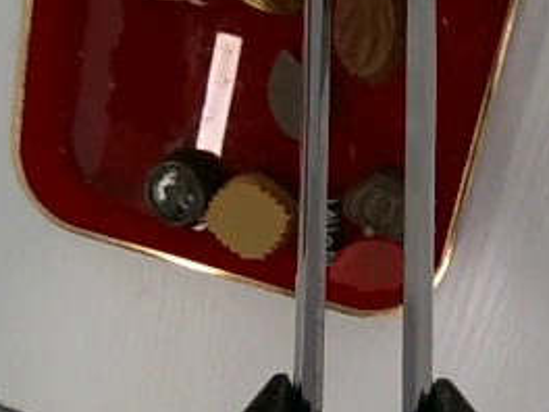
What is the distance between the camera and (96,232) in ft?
1.024

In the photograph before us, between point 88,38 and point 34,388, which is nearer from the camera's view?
point 88,38

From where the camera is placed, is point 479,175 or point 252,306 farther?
point 252,306

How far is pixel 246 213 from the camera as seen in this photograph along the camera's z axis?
0.289 metres

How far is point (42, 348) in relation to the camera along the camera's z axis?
353 millimetres

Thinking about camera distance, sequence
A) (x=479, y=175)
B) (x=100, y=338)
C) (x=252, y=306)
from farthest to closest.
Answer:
(x=100, y=338) > (x=252, y=306) > (x=479, y=175)

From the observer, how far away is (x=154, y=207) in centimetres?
30.7

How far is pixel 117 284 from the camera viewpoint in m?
0.335

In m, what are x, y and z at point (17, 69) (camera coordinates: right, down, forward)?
(-0.091, -0.048, 0.312)

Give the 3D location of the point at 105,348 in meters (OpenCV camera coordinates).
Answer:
(-0.069, 0.059, 0.343)

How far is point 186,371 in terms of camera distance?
0.332 meters

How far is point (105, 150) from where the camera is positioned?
324 mm

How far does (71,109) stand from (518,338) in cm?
18.8

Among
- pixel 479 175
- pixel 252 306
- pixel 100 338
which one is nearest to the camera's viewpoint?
pixel 479 175

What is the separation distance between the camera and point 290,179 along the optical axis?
0.982ft

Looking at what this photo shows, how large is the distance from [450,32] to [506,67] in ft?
0.072

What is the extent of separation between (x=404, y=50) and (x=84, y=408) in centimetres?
20.1

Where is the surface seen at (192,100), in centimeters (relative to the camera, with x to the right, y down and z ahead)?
(-2.9, -3.7, 30.8)

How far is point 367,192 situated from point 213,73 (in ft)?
0.238

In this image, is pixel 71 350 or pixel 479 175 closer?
pixel 479 175

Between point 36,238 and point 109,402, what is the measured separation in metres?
0.074

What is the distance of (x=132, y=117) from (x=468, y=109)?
12.6 centimetres

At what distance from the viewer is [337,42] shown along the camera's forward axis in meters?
0.275
